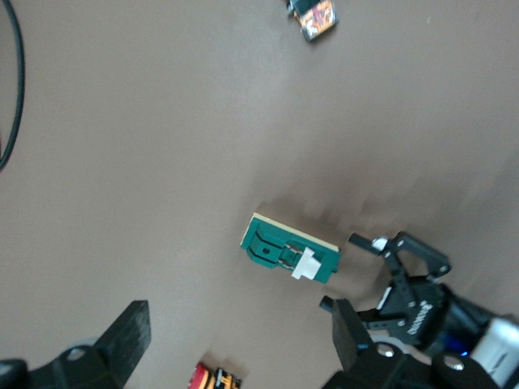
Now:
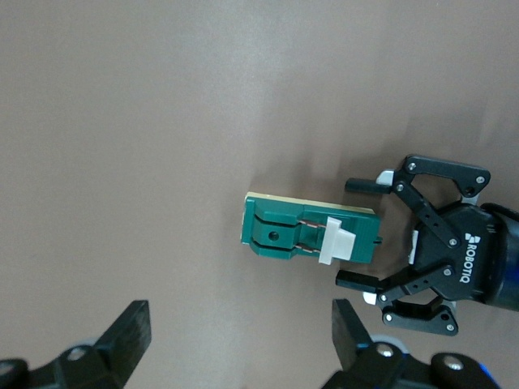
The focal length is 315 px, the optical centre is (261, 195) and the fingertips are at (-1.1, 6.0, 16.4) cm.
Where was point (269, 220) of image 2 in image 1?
[266, 239]
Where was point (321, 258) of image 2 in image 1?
[294, 274]
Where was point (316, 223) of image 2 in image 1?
[297, 249]
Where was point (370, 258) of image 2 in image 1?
[326, 281]
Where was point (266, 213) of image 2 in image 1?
[265, 235]
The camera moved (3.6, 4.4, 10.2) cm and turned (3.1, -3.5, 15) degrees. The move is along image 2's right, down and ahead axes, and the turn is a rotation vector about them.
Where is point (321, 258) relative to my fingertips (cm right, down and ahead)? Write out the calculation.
Match in image 1: (294, 274)
Lens distortion: small
With the camera's turn undone = (294, 274) rotated by (-3.1, 3.5, -15) degrees = (336, 279)
Shift in y = 279 − 258 = 21 px
Pixels from centre = 279 − 195 = 84 px
Depth = (focal length × move down − pixels from centre × move ahead) ÷ shift = (315 × 4.4 − 84 × 10.2) ÷ 21 = (1386 − 856.8) ÷ 21 = 529.2 ÷ 21 = 25.2 cm
Right of the camera = (x − centre x) × depth ÷ focal length = (321 − 261) × 25.2 ÷ 315 = 4.8 cm
Down from the camera = (y − centre y) × depth ÷ focal length = (258 − 195) × 25.2 ÷ 315 = 5.0 cm
From the fingertips = (right, down, depth) − fingertips = (4.8, 5.0, 25.2) − (-1.1, 6.0, 16.4) = (5.9, -1.0, 8.8) cm
If I closed now, would that point be between the fingertips? no
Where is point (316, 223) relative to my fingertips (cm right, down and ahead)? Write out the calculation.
Match in image 1: (297, 249)
Lens distortion: small
With the camera's turn undone = (297, 249) rotated by (-3.1, 3.5, -15) degrees = (332, 253)
Shift in y = 253 − 223 = 30 px
Pixels from centre = 253 − 195 = 58 px
Depth = (focal length × move down − pixels from centre × move ahead) ÷ shift = (315 × 4.4 − 58 × 10.2) ÷ 30 = (1386 − 591.6) ÷ 30 = 794.4 ÷ 30 = 26.5 cm
Right of the camera = (x − centre x) × depth ÷ focal length = (316 − 261) × 26.5 ÷ 315 = 4.6 cm
Down from the camera = (y − centre y) × depth ÷ focal length = (223 − 195) × 26.5 ÷ 315 = 2.4 cm
From the fingertips = (right, down, depth) − fingertips = (4.6, 2.4, 26.5) − (-1.1, 6.0, 16.4) = (5.7, -3.6, 10.1) cm
If I closed now, would that point be between the fingertips? no
